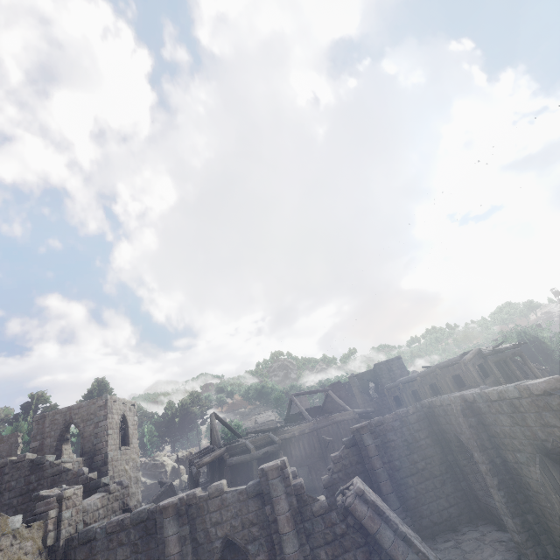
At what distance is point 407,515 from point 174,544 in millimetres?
12042

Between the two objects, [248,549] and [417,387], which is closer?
[248,549]

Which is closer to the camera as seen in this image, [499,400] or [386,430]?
[499,400]

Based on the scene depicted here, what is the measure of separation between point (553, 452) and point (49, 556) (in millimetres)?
19541

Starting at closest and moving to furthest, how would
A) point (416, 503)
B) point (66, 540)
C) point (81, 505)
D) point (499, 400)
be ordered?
point (499, 400), point (66, 540), point (81, 505), point (416, 503)

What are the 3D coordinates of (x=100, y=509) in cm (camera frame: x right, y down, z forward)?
(-950, 1214, 1480)

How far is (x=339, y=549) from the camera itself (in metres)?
11.3

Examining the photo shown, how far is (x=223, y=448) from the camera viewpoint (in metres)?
24.6

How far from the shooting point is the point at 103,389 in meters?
51.8

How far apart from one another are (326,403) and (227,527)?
81.4 feet

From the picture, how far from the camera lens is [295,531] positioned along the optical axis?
11.4 metres

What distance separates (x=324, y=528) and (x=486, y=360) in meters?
16.8

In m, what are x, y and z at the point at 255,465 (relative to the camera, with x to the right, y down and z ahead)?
(-2.03, 15.11, 22.75)

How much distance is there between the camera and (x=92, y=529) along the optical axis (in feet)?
39.5

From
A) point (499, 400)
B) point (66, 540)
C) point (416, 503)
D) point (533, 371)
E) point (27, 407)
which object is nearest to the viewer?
point (499, 400)

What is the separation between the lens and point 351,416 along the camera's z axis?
2906 cm

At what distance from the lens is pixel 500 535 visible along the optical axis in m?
13.1

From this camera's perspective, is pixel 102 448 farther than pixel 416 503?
Yes

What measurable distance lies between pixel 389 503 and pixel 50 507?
16.5 meters

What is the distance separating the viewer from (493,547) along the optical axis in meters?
12.4

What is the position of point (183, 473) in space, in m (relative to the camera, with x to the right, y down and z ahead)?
(-14.85, 29.76, 43.00)

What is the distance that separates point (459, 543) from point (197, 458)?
68.5ft

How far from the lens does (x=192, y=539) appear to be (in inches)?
463
